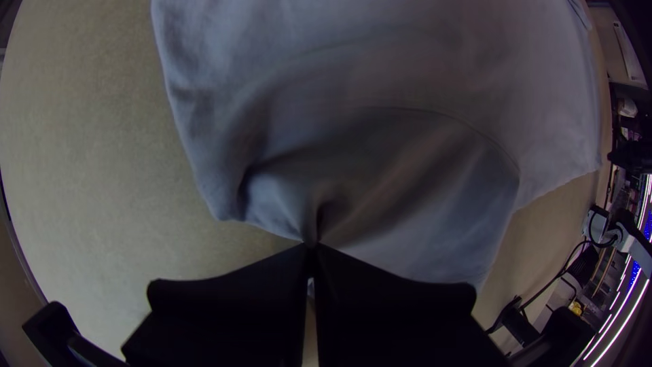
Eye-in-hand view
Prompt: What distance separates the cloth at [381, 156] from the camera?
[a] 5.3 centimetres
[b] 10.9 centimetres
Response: b

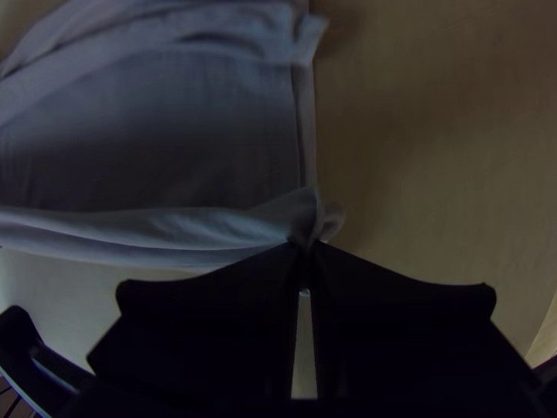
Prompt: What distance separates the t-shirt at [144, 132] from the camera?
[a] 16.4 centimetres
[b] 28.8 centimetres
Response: a

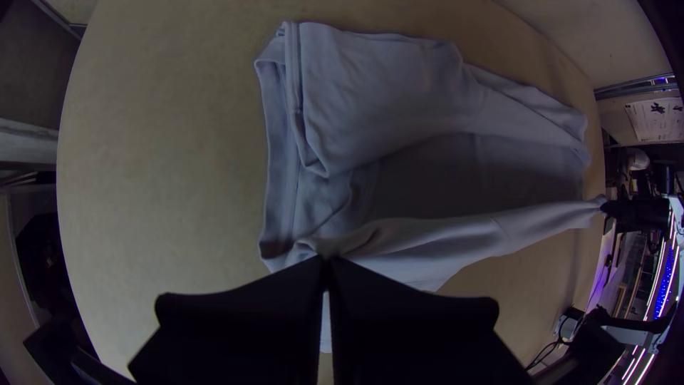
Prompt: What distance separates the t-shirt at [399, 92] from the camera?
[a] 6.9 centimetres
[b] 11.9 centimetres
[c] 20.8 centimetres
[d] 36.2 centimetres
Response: c

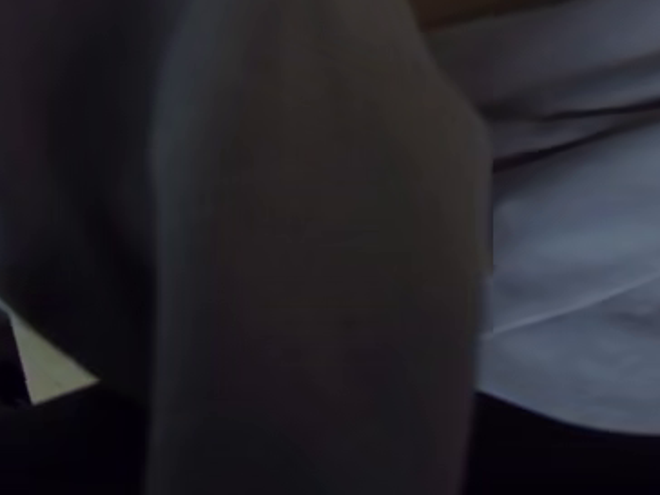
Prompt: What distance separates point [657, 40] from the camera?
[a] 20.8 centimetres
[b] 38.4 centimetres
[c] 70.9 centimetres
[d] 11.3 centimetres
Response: a

